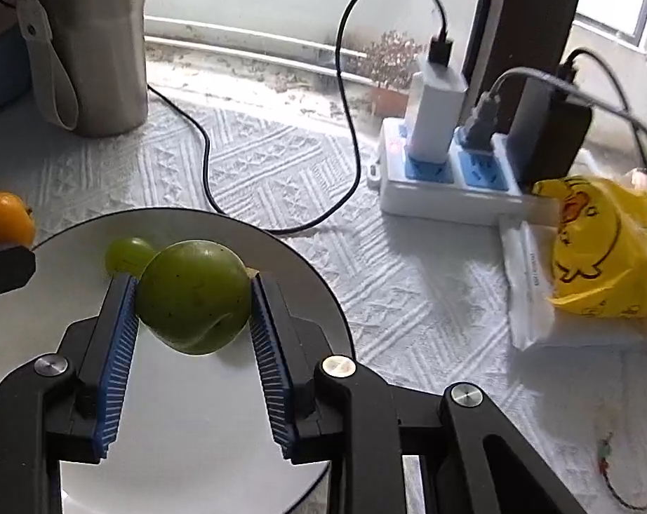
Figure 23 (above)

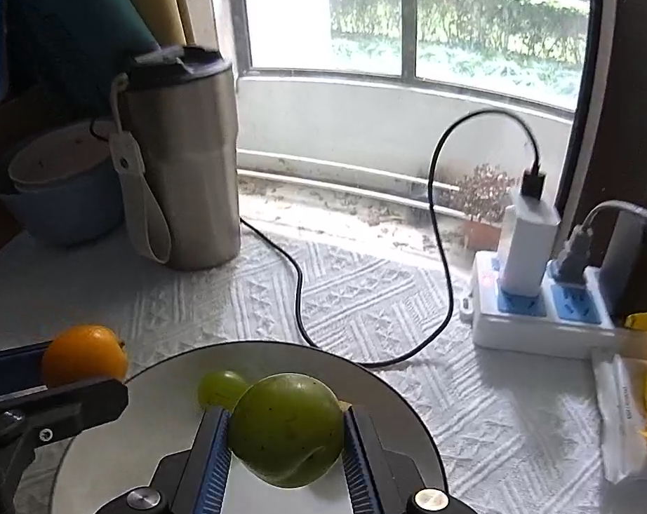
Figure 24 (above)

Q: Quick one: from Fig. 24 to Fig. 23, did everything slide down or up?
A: up
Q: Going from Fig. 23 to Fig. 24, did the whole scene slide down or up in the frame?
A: down
